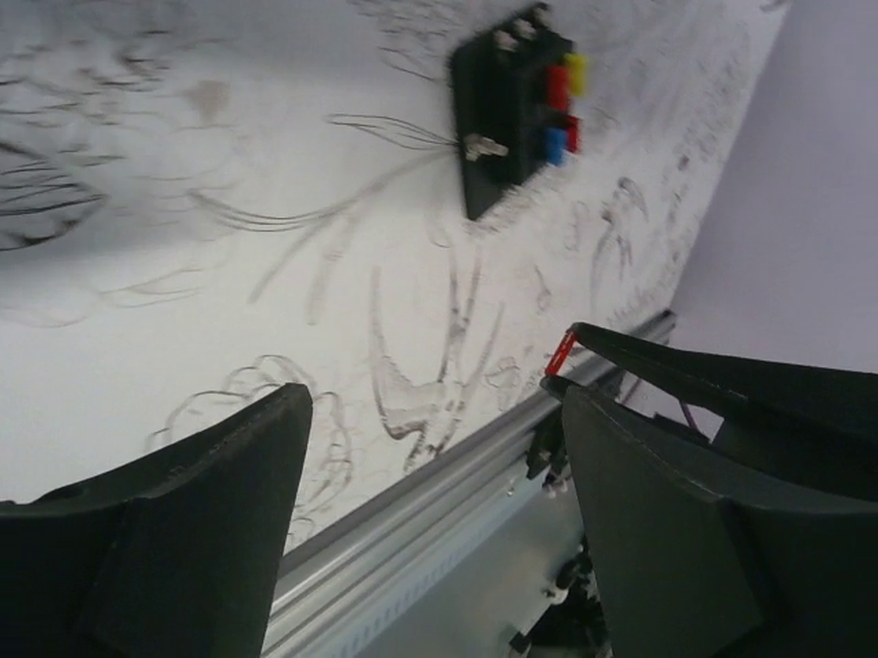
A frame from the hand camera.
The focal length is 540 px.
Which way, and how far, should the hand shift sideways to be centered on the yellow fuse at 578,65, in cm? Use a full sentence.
The left-right offset of the yellow fuse at 578,65 with respect to the end effector is 7.1cm right.
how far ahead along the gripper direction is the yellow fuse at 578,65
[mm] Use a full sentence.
Depth-wise, along the approach, the yellow fuse at 578,65 lies in front of the fingers by 173mm.
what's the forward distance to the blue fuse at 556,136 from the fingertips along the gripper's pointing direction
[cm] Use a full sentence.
The axial distance from the jaws to the blue fuse at 556,136 is 16.1cm.
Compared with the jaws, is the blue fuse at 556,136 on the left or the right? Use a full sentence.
To line up with the blue fuse at 556,136, the gripper must shift right.
